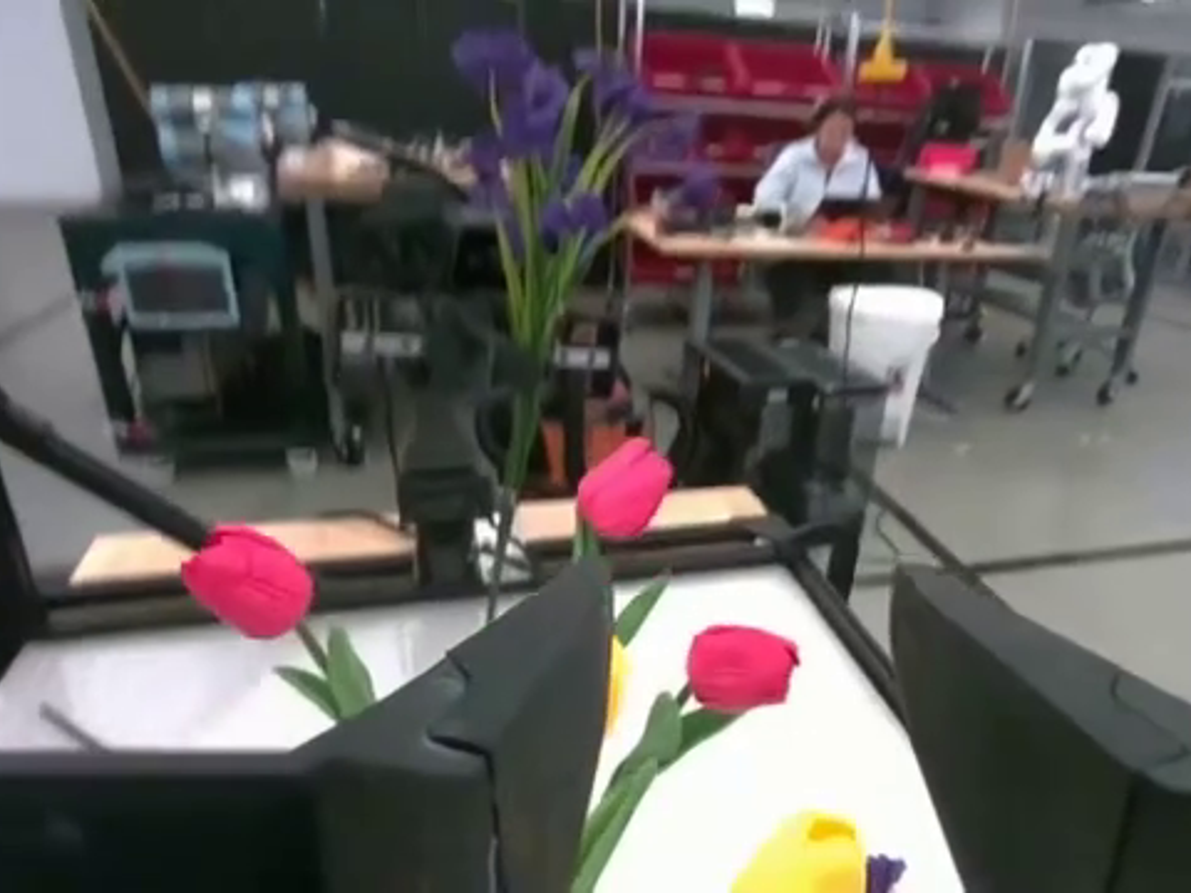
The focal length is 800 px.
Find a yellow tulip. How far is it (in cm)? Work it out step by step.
Location: (807, 859)
Edges: (758, 852), (862, 852)
Span in pixels = 862 - 758 = 104 px
Physical span: about 2.6 cm
Distance from the camera = focal length * physical span / span in pixels = 800 * 2.6 / 104 = 20.0 cm
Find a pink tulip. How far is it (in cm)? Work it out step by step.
Location: (624, 484)
Edges: (591, 527), (661, 456)
Span in pixels = sqrt((661 - 591)^2 + (527 - 456)^2) = 100 px
Physical span: about 4.6 cm
Distance from the camera = focal length * physical span / span in pixels = 800 * 4.6 / 100 = 36.8 cm
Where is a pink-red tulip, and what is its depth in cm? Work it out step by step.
Location: (244, 574)
Edges: (206, 545), (300, 622)
Span in pixels = sqrt((300 - 206)^2 + (622 - 545)^2) = 122 px
Physical span: about 4.5 cm
Distance from the camera = focal length * physical span / span in pixels = 800 * 4.5 / 122 = 29.5 cm
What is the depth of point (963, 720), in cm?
8.3
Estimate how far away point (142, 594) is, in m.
0.743
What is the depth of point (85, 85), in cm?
408.6
